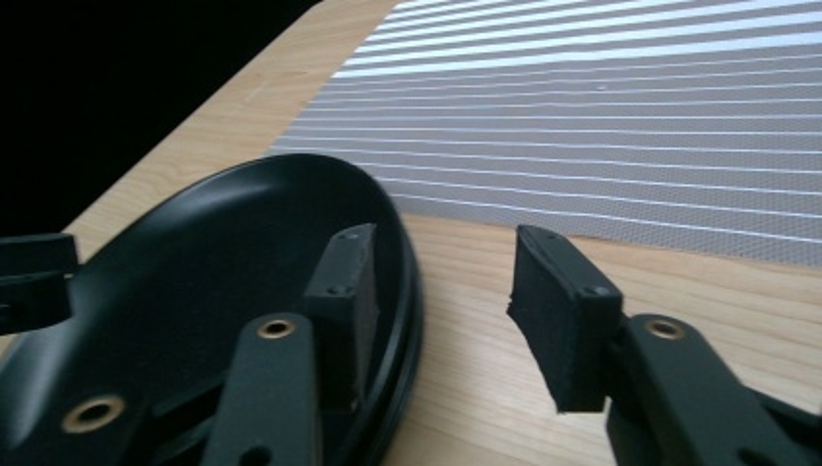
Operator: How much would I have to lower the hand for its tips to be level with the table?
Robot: 8.0 cm
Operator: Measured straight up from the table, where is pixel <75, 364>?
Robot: 2.5 cm
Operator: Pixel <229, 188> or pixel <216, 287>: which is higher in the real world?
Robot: Pixel <229, 188>
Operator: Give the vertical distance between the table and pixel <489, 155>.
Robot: 0.0 cm
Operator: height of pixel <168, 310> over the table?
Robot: 1.7 cm
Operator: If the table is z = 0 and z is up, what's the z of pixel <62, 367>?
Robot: 2.8 cm
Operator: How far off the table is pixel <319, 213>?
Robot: 2.7 cm
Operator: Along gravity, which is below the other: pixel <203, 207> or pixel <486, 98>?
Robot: Pixel <486, 98>
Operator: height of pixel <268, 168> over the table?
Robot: 4.3 cm
